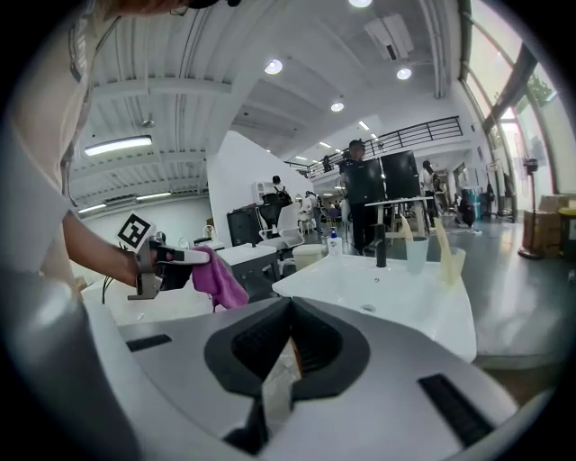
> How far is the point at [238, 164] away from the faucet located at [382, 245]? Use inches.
approx. 154.6 inches
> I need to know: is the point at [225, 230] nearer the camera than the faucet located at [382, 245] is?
no
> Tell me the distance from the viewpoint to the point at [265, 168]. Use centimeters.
approx. 413.5 centimeters
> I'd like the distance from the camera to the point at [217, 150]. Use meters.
approx. 2.410 meters
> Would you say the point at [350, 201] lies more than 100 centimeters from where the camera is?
yes
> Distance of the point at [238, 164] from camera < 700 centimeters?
yes
